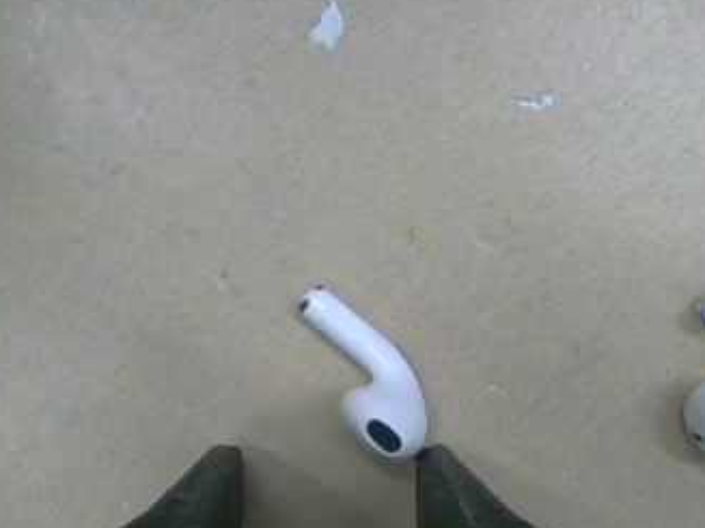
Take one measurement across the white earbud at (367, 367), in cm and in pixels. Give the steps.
Physical span ≈ 3.0 cm
Opposite edges: (338, 297), (405, 457)
Span in pixels = sqrt((405 - 338)^2 + (457 - 297)^2) = 173 px
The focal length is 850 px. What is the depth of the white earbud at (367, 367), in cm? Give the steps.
Distance from the camera = focal length * physical span / span in pixels = 850 * 3.0 / 173 = 14.7 cm
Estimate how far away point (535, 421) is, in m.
0.151
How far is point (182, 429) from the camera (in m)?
0.153
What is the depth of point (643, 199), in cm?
14.4
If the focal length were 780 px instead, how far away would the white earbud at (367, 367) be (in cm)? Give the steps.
Distance from the camera = focal length * physical span / span in pixels = 780 * 3.0 / 173 = 13.5 cm
